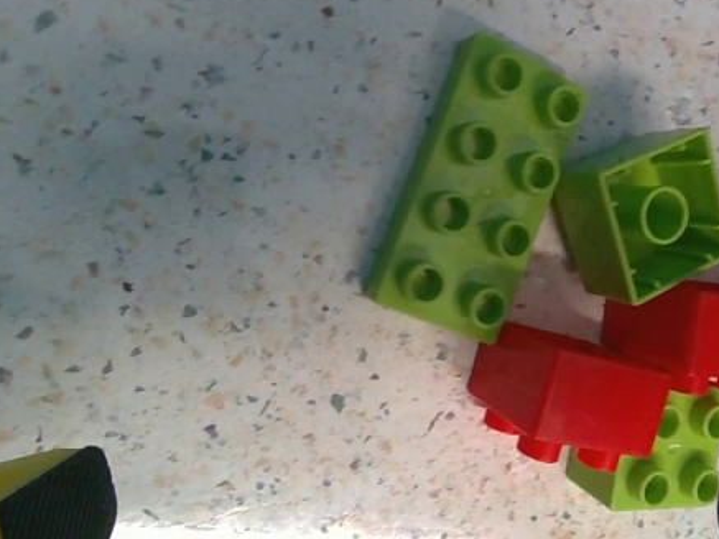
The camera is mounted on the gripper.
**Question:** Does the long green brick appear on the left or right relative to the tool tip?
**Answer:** right

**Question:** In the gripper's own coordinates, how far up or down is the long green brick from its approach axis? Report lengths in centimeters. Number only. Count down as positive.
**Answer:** -2.1

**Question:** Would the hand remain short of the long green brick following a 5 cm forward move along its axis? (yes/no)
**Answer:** Yes

